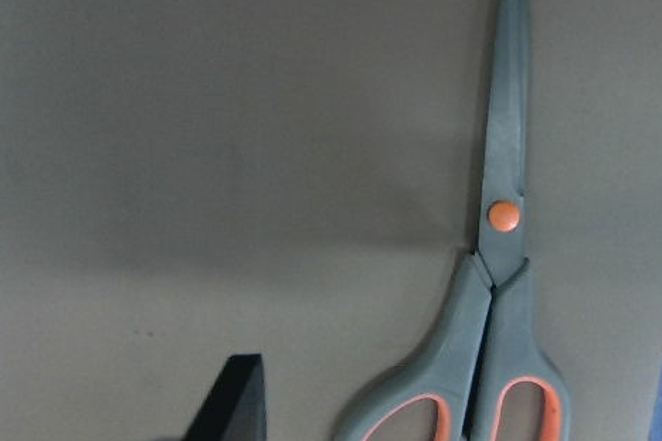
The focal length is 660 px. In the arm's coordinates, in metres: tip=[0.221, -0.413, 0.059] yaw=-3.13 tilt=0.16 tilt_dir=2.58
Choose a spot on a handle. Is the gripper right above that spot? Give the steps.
Handle: pixel (513, 360)
Spot straight below the gripper: (423, 272)
Offset right in the picture ≈ 0.031 m
Offset up in the picture ≈ -0.032 m
Picture right, in the arm's axes = (cos(yaw), sin(yaw)) = (cos(-3.13), sin(-3.13)) = (-1.000, -0.012)
Picture up, in the arm's axes = (-sin(yaw), cos(yaw)) = (0.012, -1.000)
Move = offset right * picture right + offset up * picture up = 0.031 * (-1.000, -0.012) + (-0.032) * (0.012, -1.000) = (-0.031, 0.032) m
New position = tip + move = (0.221, -0.413) + (-0.031, 0.032) = (0.190, -0.381) m
Distance to move = sqrt((-0.031)^2 + 0.032^2) = 0.045 m
Lined up (within 0.02 m)? 0.045 >= 0.02, so no
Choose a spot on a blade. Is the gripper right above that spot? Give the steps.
Blade: pixel (501, 250)
Spot straight below the gripper: (423, 272)
Offset right in the picture ≈ 0.026 m
Offset up in the picture ≈ 0.007 m
Picture right, in the arm's axes = (cos(yaw), sin(yaw)) = (cos(-3.13), sin(-3.13)) = (-1.000, -0.012)
Picture up, in the arm's axes = (-sin(yaw), cos(yaw)) = (0.012, -1.000)
Move = offset right * picture right + offset up * picture up = 0.026 * (-1.000, -0.012) + 0.007 * (0.012, -1.000) = (-0.026, -0.007) m
New position = tip + move = (0.221, -0.413) + (-0.026, -0.007) = (0.195, -0.420) m
Distance to move = sqrt((-0.026)^2 + (-0.007)^2) = 0.027 m
Lined up (within 0.02 m)? 0.027 >= 0.02, so no
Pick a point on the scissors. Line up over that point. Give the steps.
Scissors: pixel (482, 350)
Spot straight below the gripper: (423, 272)
Offset right in the picture ≈ 0.021 m
Offset up in the picture ≈ -0.030 m
Picture right, in the arm's axes = (cos(yaw), sin(yaw)) = (cos(-3.13), sin(-3.13)) = (-1.000, -0.012)
Picture up, in the arm's axes = (-sin(yaw), cos(yaw)) = (0.012, -1.000)
Move = offset right * picture right + offset up * picture up = 0.021 * (-1.000, -0.012) + (-0.030) * (0.012, -1.000) = (-0.021, 0.030) m
New position = tip + move = (0.221, -0.413) + (-0.021, 0.030) = (0.200, -0.383) m
Distance to move = sqrt((-0.021)^2 + 0.030^2) = 0.037 m
Lined up before the move (within 0.02 m)? 0.037 >= 0.02, so no
